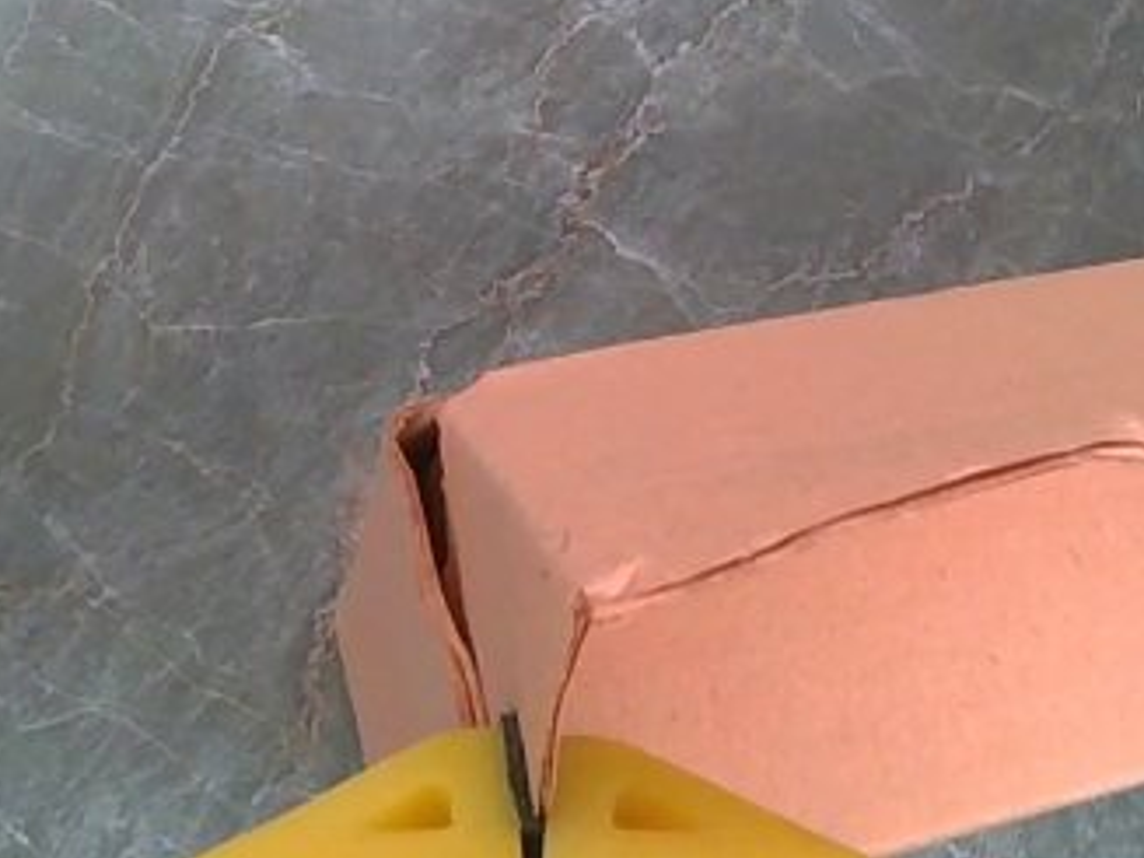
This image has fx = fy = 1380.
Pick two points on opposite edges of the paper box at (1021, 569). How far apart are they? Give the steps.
True size ≈ 4.1 cm
Edges: (974, 287), (1060, 801)
Size in the image = √((1060 − 974)² + (801 − 287)²) = 521 px
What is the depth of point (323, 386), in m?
0.211
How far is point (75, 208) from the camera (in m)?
0.216
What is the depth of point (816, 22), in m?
0.253
